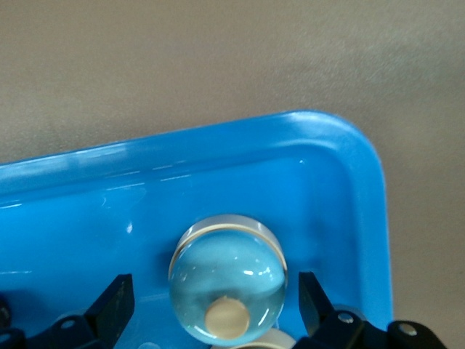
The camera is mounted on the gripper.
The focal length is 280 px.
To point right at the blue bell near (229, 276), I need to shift 0.8 centimeters right and 1.9 centimeters up.
